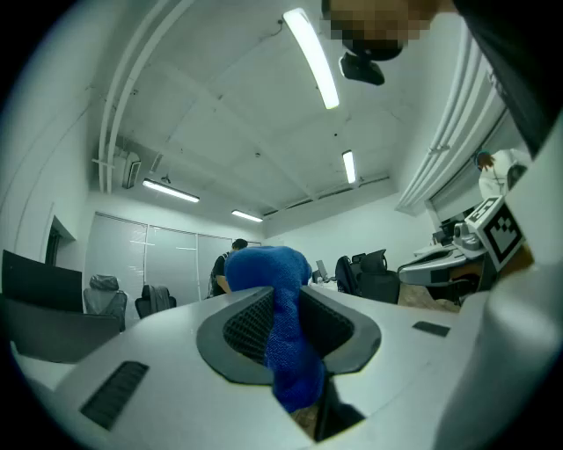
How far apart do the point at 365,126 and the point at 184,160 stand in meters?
3.627

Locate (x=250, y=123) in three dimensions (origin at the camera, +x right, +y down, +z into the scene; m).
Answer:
(-0.543, -1.662, 1.844)

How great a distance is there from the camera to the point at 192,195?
2304 mm

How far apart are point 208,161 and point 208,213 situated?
1.420 m

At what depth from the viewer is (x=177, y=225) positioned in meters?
2.517

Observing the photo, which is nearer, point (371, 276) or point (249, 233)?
point (371, 276)

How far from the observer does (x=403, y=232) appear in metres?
3.060

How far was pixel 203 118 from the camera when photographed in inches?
61.95

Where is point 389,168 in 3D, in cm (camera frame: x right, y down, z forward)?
(331.3, -175.9, 333.2)

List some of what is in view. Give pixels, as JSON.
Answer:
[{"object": "crumpled blue fabric cloth", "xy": [268, 275]}]

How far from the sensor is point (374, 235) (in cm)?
345.2

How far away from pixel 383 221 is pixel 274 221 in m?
3.711

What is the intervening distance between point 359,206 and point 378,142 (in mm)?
1983

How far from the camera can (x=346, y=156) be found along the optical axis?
207.6cm

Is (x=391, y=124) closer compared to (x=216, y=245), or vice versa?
(x=391, y=124)

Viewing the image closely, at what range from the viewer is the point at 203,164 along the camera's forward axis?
242.1 centimetres

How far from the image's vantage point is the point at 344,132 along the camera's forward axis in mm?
2192

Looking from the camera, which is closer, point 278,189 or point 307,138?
point 307,138
